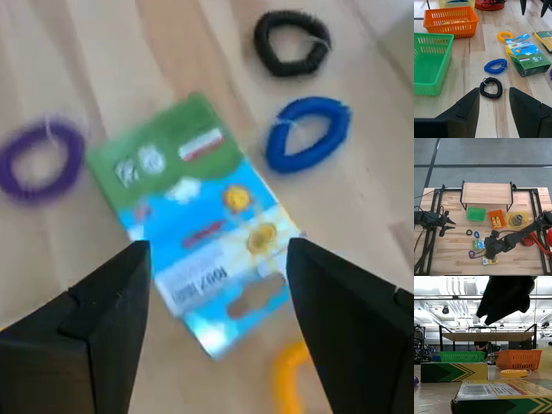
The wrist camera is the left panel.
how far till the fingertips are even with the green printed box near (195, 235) 0.074 m.
